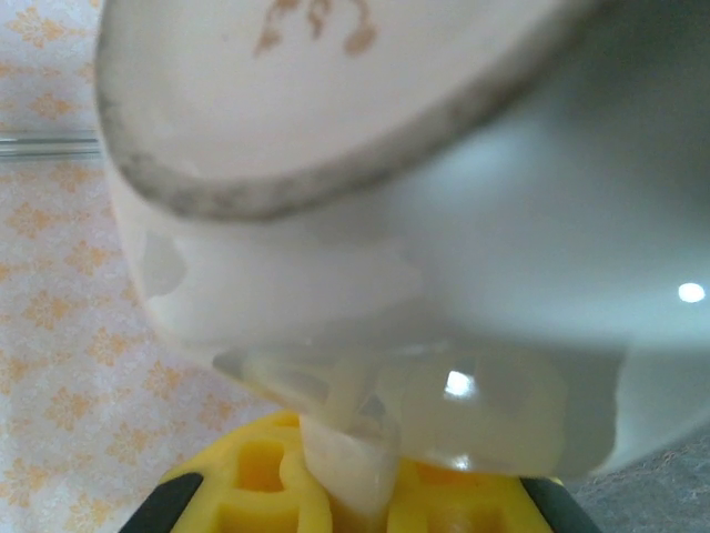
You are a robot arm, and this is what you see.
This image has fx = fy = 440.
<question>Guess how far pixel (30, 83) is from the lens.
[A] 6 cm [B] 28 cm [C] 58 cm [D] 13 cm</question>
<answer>[C] 58 cm</answer>
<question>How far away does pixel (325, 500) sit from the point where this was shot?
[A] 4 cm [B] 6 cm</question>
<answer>[B] 6 cm</answer>
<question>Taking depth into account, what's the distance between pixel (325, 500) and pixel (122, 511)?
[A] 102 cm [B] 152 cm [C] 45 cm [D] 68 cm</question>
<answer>[D] 68 cm</answer>
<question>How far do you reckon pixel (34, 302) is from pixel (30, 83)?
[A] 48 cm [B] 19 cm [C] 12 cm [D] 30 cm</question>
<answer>[D] 30 cm</answer>
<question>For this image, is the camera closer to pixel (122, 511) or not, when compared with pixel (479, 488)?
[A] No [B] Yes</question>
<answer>[A] No</answer>
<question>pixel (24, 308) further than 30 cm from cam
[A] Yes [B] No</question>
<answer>[A] Yes</answer>
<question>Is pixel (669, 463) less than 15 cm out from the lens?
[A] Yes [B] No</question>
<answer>[B] No</answer>
